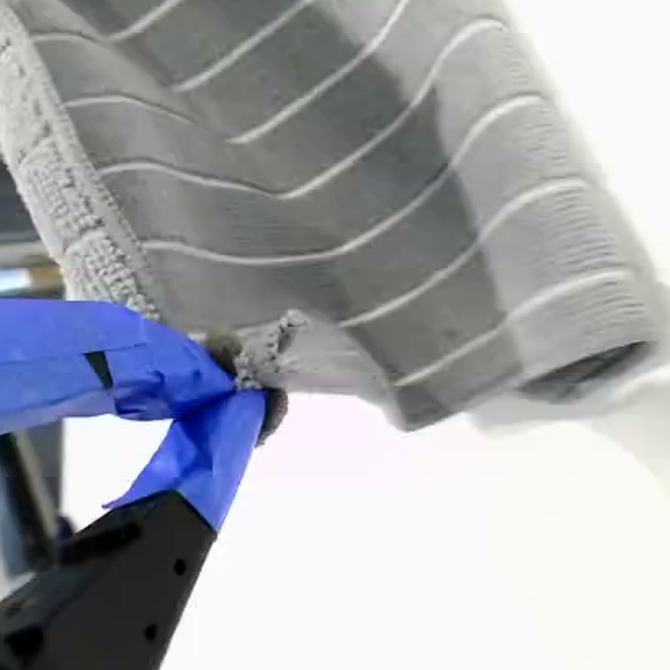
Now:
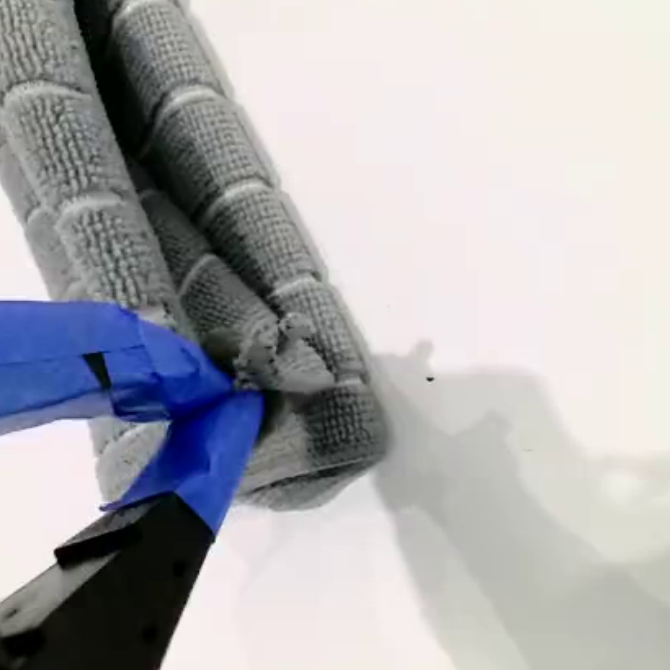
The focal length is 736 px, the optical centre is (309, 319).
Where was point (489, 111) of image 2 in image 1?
out of view
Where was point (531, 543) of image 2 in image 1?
out of view
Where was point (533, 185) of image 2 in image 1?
out of view
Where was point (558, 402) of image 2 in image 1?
out of view
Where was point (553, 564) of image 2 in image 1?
out of view
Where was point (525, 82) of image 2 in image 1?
out of view
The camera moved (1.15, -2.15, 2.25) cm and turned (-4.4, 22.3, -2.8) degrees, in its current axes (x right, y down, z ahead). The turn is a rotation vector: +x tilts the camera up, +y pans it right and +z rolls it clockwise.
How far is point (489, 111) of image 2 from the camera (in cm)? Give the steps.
Match in image 1: out of view, so can't triangulate
Depth ≈ 13.7 cm
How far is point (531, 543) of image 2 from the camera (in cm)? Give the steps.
Match in image 1: out of view, so can't triangulate
Depth ≈ 15.0 cm
